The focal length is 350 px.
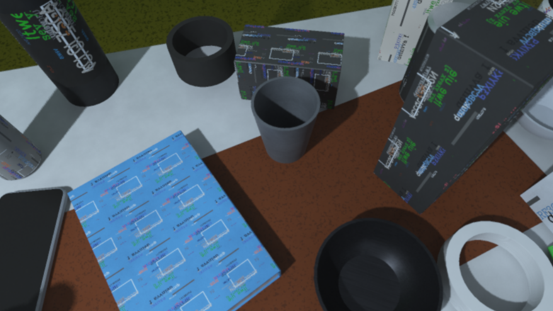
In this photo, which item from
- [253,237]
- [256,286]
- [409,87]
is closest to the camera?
[256,286]

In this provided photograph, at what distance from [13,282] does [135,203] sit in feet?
0.461

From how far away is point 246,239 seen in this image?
35.3 cm

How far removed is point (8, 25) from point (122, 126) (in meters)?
0.158

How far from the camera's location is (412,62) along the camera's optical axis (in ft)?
1.385

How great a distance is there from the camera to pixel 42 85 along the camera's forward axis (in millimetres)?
507

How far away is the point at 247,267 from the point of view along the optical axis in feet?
1.111

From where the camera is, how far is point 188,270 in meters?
0.339

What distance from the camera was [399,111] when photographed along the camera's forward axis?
18.17 inches

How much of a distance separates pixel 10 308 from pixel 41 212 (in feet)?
0.327

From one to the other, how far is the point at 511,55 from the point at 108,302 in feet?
1.320

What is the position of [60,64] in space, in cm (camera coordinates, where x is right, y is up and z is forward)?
(-25.8, 10.8, 41.6)

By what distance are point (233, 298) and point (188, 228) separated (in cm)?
8.5

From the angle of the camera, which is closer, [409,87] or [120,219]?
[120,219]

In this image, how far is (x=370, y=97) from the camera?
0.475 meters

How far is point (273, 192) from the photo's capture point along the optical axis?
407 mm

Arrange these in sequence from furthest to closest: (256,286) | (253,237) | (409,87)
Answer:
(409,87)
(253,237)
(256,286)

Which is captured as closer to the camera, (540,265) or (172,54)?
(540,265)

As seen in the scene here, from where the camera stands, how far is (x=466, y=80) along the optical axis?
0.793ft

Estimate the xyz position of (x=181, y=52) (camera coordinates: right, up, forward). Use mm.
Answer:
(-140, 151, 513)

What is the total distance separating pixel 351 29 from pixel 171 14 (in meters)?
1.304

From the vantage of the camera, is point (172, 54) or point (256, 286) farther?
point (172, 54)

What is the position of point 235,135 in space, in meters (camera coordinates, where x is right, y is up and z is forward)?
(-0.053, 0.026, 0.452)
